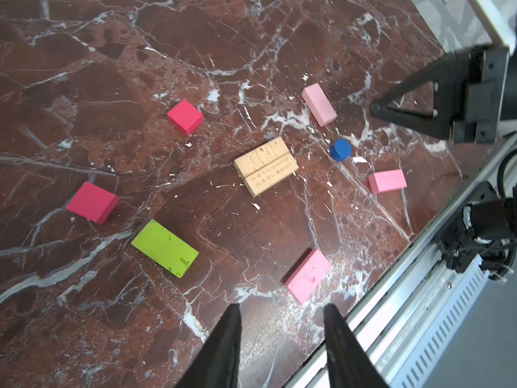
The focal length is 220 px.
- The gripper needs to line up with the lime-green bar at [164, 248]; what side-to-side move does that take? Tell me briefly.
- 12.6 cm left, roughly.
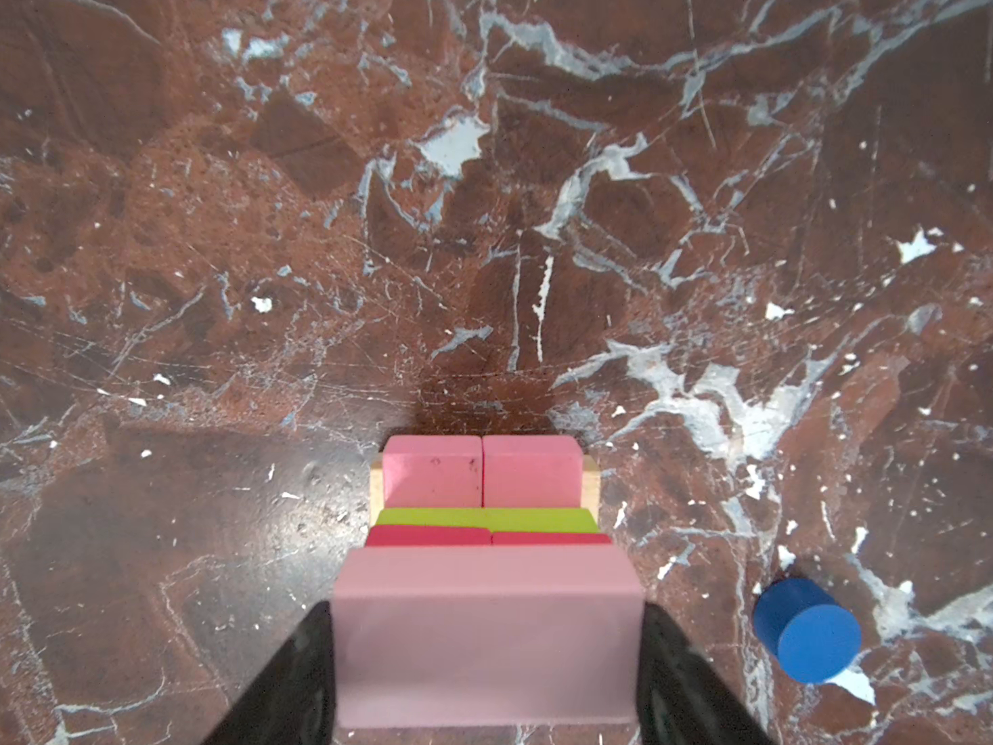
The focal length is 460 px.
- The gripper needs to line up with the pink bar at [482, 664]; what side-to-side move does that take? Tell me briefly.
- 0.1 cm right, roughly.
